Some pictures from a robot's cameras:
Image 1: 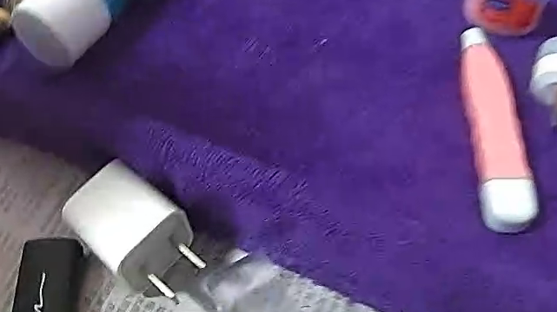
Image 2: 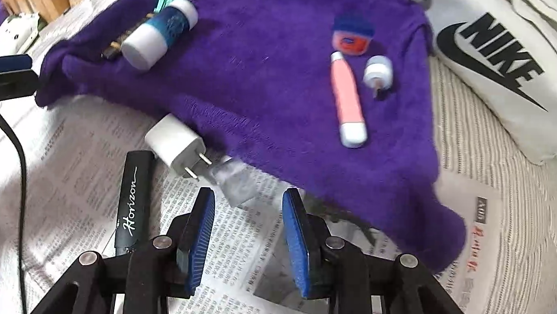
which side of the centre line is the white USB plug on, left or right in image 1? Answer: Left.
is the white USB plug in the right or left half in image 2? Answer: Left.
